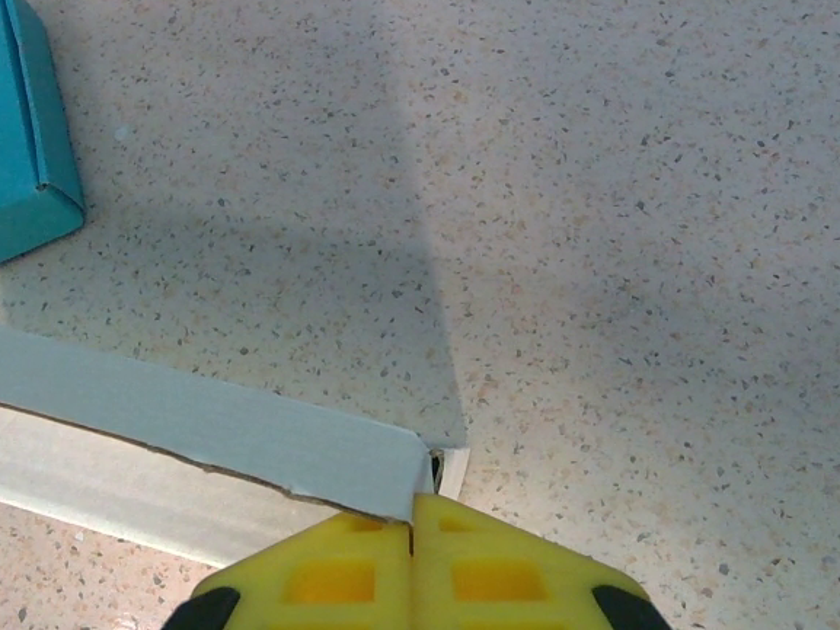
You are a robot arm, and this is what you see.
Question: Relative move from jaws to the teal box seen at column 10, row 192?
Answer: 17.7 cm to the left / 1.0 cm up / 18.0 cm forward.

